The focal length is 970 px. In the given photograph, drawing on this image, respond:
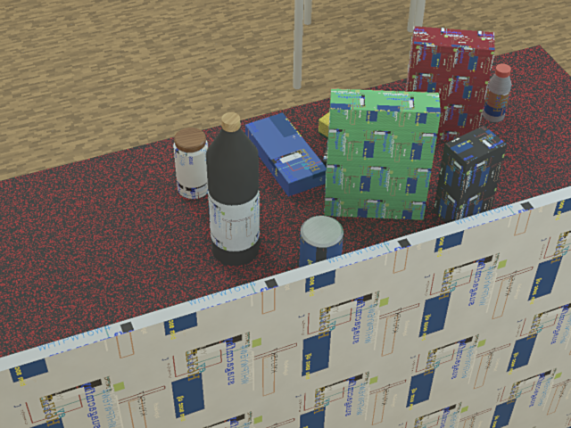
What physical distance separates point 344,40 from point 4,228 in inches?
77.06

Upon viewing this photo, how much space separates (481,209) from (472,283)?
1.283 ft

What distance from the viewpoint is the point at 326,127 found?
77.99 inches

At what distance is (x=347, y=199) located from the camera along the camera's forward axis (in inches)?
71.47

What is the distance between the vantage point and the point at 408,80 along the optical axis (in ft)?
6.29

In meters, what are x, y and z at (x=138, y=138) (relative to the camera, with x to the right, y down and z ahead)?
(-0.471, -0.242, 3.125)

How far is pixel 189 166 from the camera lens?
1.81 meters

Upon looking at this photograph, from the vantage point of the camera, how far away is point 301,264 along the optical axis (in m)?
1.72

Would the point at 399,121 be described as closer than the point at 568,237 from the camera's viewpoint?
No

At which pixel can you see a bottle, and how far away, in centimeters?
(498, 94), 199.5 centimeters

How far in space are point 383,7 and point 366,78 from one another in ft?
1.45

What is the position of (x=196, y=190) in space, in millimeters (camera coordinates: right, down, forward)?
(-169, -45, 1856)

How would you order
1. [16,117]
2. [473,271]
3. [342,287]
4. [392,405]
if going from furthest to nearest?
[16,117]
[392,405]
[473,271]
[342,287]

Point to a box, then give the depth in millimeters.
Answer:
(468, 175), 1732 millimeters

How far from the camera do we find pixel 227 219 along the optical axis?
1.68 m

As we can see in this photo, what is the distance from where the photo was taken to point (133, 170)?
6.337 ft

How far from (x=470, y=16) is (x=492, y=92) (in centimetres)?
171.5

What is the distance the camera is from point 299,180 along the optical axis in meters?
1.87

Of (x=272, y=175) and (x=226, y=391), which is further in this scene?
(x=272, y=175)
